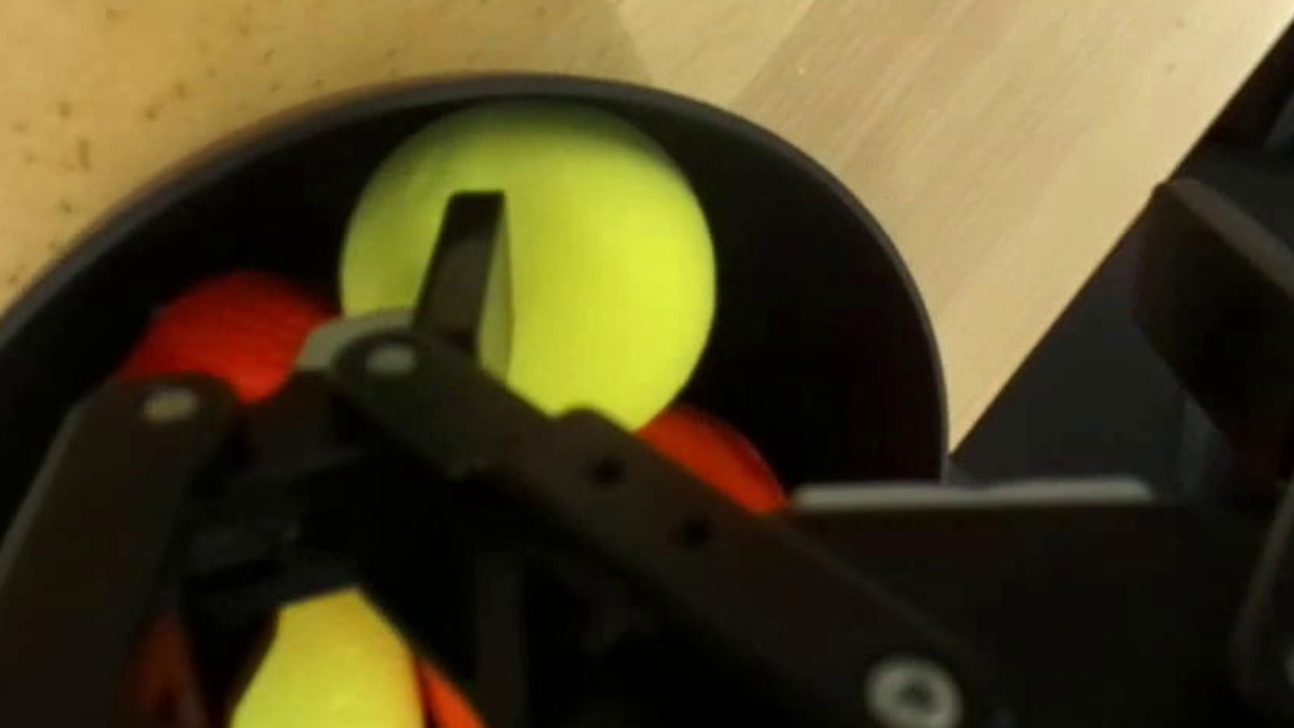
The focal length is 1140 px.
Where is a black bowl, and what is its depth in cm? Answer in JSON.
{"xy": [815, 377], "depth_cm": 22.8}
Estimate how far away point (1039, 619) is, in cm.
8.2
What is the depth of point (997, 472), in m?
1.404
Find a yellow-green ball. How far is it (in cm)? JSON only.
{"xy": [608, 248], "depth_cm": 16.9}
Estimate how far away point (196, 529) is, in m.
0.093
